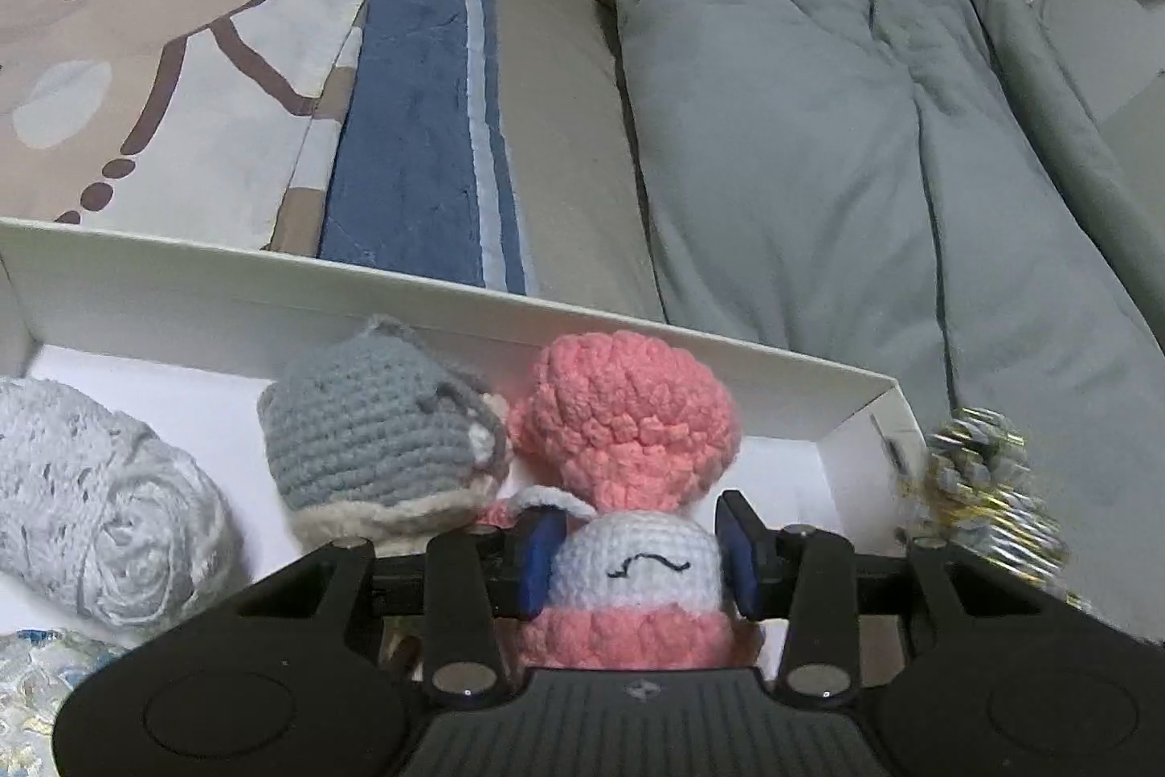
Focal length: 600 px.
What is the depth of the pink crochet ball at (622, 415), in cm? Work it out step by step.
Actual size: about 5.4 cm
Edge pixels: (541, 354), (711, 484)
Size in pixels = sqrt((711 - 541)^2 + (484 - 354)^2) = 214 px
Distance from the camera = focal length * actual size / size in pixels = 600 * 5.4 / 214 = 15.1 cm
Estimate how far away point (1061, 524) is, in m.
0.185
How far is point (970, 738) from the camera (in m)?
0.045
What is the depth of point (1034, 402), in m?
0.213
